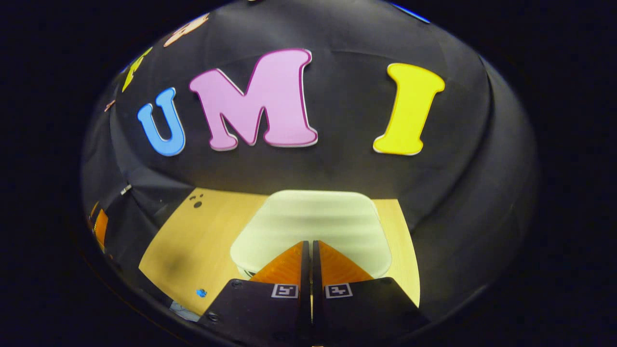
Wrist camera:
Which is the far one, the spot at (391, 146) or the spot at (380, 109)?
=> the spot at (391, 146)
Checking: how far is the spot at (324, 259) from my camera right now?
=> approx. 4.3 inches
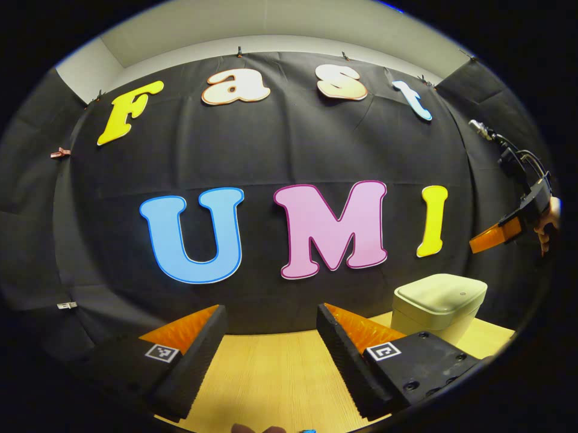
Checking: how far is the spot at (232, 120) from my camera right now?
=> approx. 19.8 inches
